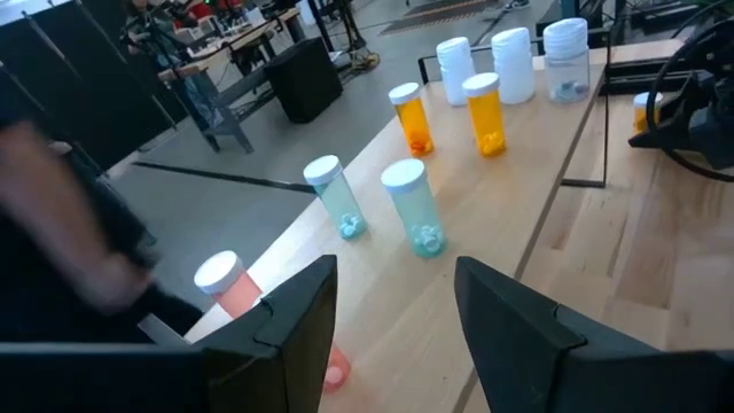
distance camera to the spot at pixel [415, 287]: 22.4 cm
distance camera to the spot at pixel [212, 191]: 302.3 cm
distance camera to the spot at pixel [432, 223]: 22.8 cm
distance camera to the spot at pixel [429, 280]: 22.4 cm
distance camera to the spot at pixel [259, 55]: 411.6 cm
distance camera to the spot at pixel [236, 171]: 315.5 cm
